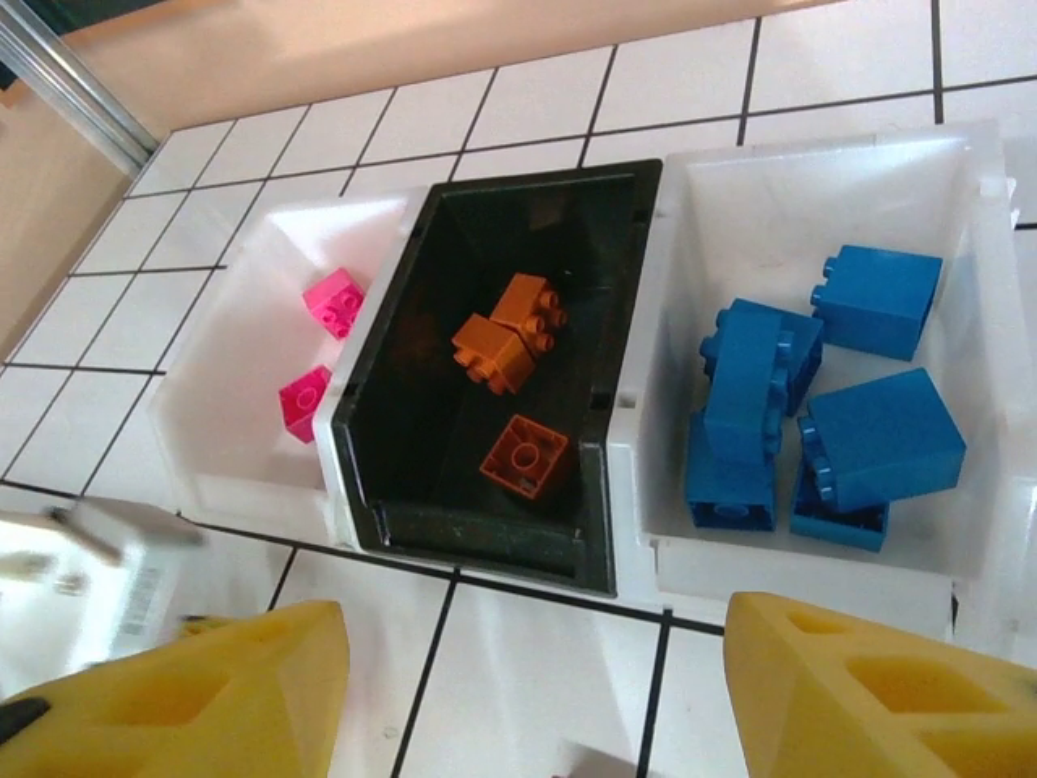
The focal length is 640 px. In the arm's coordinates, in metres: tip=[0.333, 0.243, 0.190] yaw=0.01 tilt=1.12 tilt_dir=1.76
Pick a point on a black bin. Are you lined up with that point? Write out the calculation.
Black bin: at (407, 488)
Going straight down, the gripper lands at: (708, 758)
Offset right in the image ≈ -0.115 m
Offset up in the image ≈ 0.115 m
Image right, in the arm's axes = (cos(yaw), sin(yaw)) = (cos(0.01), sin(0.01)) = (1.000, 0.010)
Image up, in the arm's axes = (-sin(yaw), cos(yaw)) = (-0.010, 1.000)
Move = offset right · image right + offset up · image up = -0.115 · (1.000, 0.010) + 0.115 · (-0.010, 1.000) = (-0.116, 0.114) m
Target = tip + move = (0.333, 0.243) + (-0.116, 0.114) = (0.217, 0.357) m
Length of the move = √((-0.116)² + 0.114²) = 0.163 m
Lined up (within 0.02 m)? 0.163 ≥ 0.02, so no
